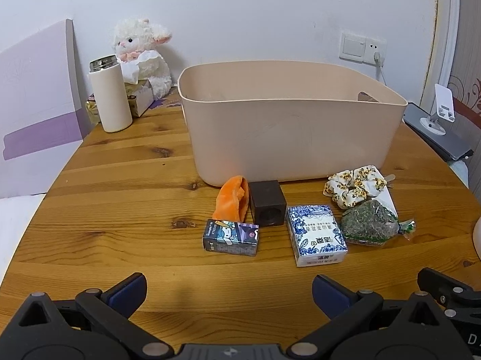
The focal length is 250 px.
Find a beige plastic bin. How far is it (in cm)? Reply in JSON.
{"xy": [291, 130], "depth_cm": 24.3}
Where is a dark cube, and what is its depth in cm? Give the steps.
Location: (267, 202)
Edge pixels: (266, 181), (270, 226)
Apparent span = sqrt((270 - 266)^2 + (226 - 181)^2) = 45 px
Actual span ≈ 4.8 cm
Distance = focal length * actual span / apparent span = 250 * 4.8 / 45 = 26.7 cm
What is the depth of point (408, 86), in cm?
64.6
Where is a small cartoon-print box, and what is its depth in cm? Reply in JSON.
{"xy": [231, 237], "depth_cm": 22.5}
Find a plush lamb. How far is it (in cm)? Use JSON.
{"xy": [144, 59], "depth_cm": 47.9}
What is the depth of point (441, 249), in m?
0.225
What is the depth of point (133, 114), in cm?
48.0
